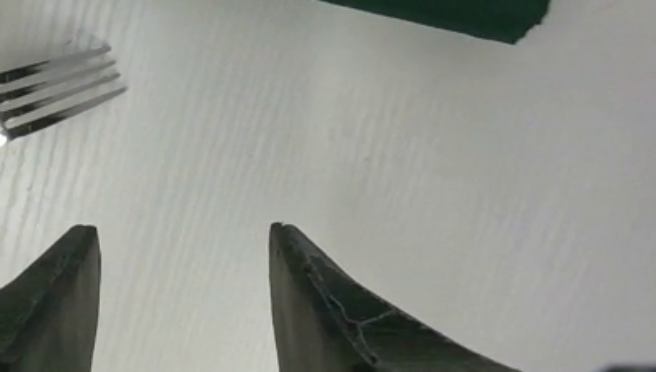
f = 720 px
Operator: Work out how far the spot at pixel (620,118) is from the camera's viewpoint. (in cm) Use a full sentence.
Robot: Along the camera's viewing axis, the spot at pixel (620,118) is 29.4 centimeters out.
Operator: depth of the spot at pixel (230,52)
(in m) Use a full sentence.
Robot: Relative to the camera, the spot at pixel (230,52) sits at a depth of 0.280 meters.
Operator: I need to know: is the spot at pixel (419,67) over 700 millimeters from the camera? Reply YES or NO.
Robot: NO.
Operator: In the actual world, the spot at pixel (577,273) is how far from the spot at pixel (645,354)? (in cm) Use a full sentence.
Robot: The Euclidean distance from the spot at pixel (577,273) to the spot at pixel (645,354) measures 4.4 centimeters.
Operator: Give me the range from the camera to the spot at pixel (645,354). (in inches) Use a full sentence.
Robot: Measured from the camera, the spot at pixel (645,354) is 12.4 inches away.
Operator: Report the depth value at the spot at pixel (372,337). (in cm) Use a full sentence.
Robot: From the viewpoint of this photo, the spot at pixel (372,337) is 9.0 centimeters away.
